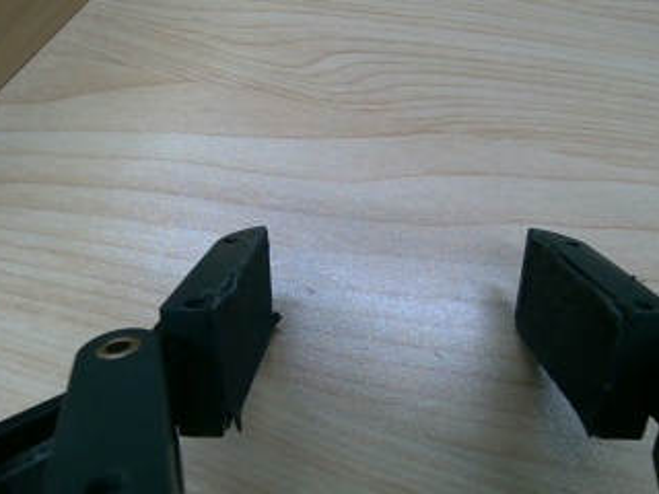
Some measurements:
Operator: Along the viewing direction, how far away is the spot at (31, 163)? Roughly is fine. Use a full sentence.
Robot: The range from the camera to the spot at (31, 163) is 5 inches.
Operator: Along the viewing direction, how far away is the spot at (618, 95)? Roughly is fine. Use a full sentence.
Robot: The range from the camera to the spot at (618, 95) is 5 inches.
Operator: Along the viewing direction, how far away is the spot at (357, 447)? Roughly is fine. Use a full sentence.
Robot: The range from the camera to the spot at (357, 447) is 4 inches.
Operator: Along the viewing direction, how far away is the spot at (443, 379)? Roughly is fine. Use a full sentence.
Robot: The range from the camera to the spot at (443, 379) is 4 inches.
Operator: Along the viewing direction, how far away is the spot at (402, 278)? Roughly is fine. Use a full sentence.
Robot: The range from the camera to the spot at (402, 278) is 4 inches.
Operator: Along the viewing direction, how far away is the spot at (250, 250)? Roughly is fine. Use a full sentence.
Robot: The range from the camera to the spot at (250, 250) is 3 inches.
